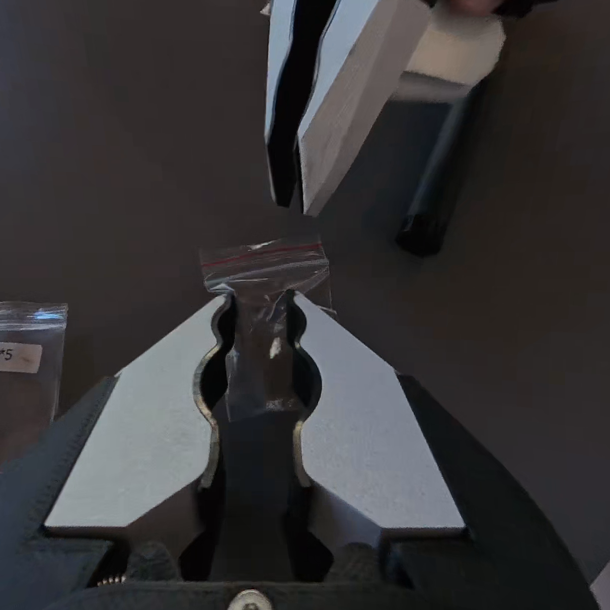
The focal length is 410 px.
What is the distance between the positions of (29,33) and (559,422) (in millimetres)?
280

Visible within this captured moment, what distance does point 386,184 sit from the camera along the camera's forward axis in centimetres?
17.9

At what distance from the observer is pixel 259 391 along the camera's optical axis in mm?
143

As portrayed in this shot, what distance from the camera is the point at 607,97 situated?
0.677 feet

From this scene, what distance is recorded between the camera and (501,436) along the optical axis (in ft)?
0.48

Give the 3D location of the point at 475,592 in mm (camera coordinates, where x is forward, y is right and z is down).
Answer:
(56, 23, 40)

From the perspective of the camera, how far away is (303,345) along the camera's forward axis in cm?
10.5

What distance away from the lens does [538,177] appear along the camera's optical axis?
18.8 cm

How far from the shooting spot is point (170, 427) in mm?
78

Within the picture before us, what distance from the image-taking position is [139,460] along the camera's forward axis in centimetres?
7.0

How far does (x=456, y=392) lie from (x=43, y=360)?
0.15 m

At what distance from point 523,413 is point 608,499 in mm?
37

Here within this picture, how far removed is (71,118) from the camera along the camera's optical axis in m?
0.17

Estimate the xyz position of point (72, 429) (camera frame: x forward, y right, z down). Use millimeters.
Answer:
(75, -47, 25)

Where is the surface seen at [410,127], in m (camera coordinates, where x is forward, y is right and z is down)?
(0.191, 0.045, -0.077)
